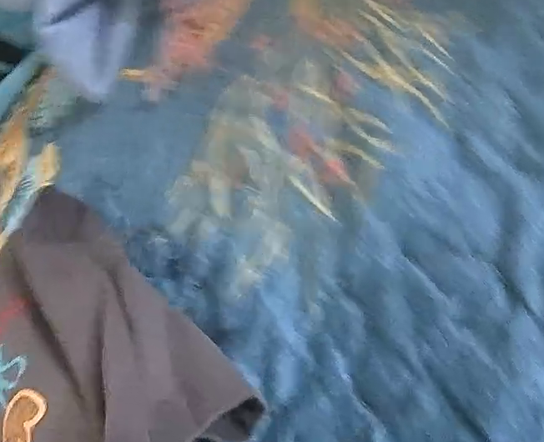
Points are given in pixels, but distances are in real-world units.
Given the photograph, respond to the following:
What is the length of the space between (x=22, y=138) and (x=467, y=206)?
339 mm

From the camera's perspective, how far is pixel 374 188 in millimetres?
175

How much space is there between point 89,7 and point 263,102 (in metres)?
0.162

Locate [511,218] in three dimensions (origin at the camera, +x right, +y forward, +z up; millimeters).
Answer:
(58, 144, 2)

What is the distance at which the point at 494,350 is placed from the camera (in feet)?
0.438

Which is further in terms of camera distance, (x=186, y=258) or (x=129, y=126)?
(x=129, y=126)

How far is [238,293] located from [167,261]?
0.042m

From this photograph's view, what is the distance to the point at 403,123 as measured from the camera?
0.580 ft

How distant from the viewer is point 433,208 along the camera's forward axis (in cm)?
16.0

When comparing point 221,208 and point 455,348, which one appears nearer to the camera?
point 455,348

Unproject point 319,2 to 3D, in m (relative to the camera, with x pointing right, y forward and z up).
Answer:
(0.020, 0.225, 0.083)

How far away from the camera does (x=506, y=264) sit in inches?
5.51

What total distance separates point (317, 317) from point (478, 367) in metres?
0.051

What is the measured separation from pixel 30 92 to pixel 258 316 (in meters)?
0.327

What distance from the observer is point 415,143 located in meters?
0.171

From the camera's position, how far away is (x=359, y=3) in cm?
21.0

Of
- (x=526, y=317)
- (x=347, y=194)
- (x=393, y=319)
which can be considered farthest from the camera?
(x=347, y=194)

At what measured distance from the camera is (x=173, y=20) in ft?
0.950

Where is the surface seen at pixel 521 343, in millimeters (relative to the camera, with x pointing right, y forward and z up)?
(57, 130, -25)

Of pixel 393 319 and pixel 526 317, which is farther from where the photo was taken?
pixel 393 319

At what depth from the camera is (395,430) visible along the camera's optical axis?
14.1cm

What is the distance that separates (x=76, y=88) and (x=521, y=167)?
256 millimetres

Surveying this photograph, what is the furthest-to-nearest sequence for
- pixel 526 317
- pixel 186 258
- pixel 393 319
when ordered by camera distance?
pixel 186 258 > pixel 393 319 > pixel 526 317
